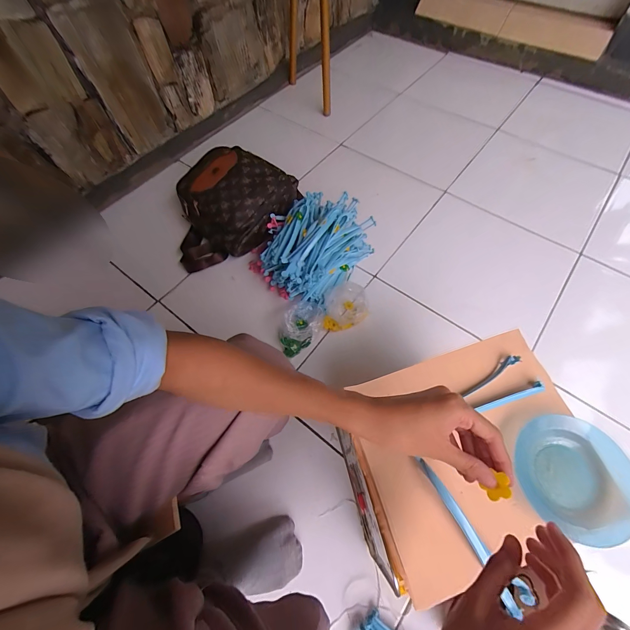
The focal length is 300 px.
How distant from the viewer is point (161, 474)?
354mm

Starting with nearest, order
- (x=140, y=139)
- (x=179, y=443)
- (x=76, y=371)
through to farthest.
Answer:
(x=76, y=371), (x=179, y=443), (x=140, y=139)

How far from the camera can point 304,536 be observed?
0.546 m

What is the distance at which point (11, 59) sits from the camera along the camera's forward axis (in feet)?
2.082

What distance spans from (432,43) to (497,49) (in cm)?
25.4

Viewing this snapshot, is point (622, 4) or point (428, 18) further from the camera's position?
point (428, 18)

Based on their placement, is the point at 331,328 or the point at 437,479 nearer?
the point at 437,479

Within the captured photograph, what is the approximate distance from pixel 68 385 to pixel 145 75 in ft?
3.113

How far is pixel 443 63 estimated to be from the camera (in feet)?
3.885

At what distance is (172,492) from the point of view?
37.2cm

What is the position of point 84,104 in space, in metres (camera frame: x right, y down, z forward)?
(-0.559, -0.510, 0.737)

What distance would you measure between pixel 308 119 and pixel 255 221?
0.578 m

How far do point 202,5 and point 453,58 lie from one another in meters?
0.946

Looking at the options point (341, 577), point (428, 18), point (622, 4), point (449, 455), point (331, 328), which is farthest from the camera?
point (428, 18)

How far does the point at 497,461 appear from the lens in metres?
0.253

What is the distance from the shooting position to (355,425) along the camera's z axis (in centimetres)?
25.6

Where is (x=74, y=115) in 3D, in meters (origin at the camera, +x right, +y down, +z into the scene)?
(-0.588, -0.489, 0.745)

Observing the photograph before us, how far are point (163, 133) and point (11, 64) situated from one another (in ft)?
1.121

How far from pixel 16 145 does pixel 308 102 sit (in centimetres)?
85.1

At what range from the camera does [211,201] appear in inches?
29.09

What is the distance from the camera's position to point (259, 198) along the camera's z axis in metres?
0.738

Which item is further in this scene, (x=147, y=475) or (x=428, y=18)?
(x=428, y=18)

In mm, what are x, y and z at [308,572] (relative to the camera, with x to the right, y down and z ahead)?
(-11, 441, 522)
